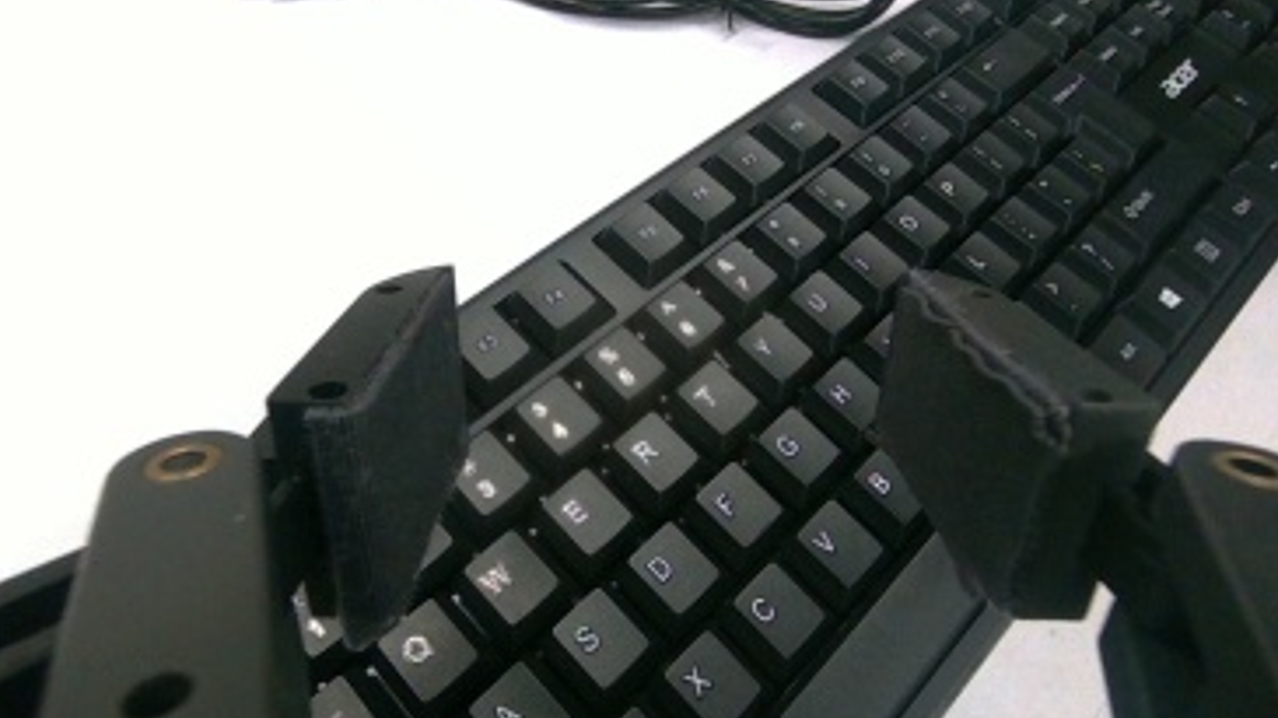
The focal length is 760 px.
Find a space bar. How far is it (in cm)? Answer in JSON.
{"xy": [842, 712], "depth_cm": 13.6}
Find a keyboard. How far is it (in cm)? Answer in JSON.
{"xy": [691, 639], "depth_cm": 14.2}
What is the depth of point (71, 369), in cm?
16.9
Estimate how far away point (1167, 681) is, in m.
0.065
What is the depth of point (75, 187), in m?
0.193
